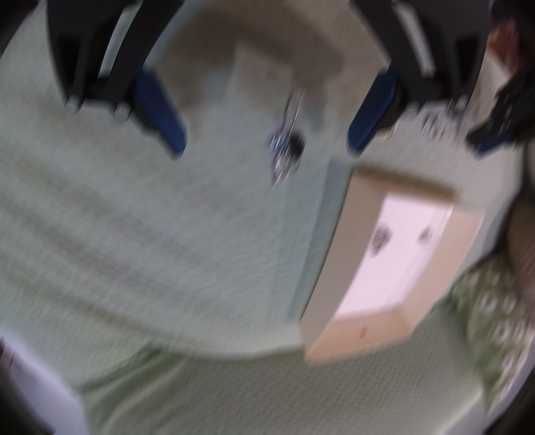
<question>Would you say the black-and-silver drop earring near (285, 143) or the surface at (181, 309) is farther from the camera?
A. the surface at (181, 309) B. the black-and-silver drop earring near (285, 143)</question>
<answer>A. the surface at (181, 309)</answer>
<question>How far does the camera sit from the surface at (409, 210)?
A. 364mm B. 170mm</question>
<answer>B. 170mm</answer>
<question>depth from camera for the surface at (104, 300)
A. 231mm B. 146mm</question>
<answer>B. 146mm</answer>
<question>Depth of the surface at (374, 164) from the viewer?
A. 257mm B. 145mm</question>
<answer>B. 145mm</answer>
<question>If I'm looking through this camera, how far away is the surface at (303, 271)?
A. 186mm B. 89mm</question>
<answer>A. 186mm</answer>
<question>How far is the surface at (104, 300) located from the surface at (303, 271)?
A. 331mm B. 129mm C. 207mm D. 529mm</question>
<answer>C. 207mm</answer>
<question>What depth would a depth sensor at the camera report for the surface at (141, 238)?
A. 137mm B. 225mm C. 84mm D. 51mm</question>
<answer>A. 137mm</answer>
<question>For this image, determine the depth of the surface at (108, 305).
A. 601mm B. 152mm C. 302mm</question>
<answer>B. 152mm</answer>
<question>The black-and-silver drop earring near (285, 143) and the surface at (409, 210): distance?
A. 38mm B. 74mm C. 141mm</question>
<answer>C. 141mm</answer>
